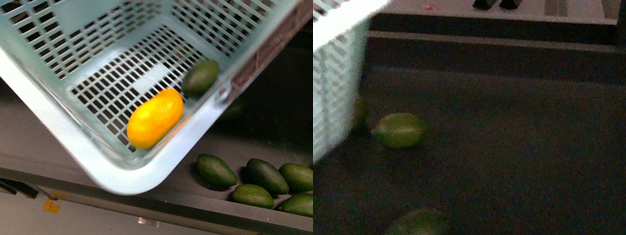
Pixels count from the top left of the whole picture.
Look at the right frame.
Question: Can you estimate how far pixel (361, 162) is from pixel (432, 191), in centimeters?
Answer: roughly 13 cm

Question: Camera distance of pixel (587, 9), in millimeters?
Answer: roughly 1114 mm

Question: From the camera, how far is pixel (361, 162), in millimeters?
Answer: roughly 687 mm

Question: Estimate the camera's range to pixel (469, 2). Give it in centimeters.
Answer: roughly 115 cm

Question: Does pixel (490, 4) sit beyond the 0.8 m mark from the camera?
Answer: yep

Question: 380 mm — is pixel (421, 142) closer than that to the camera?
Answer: nope

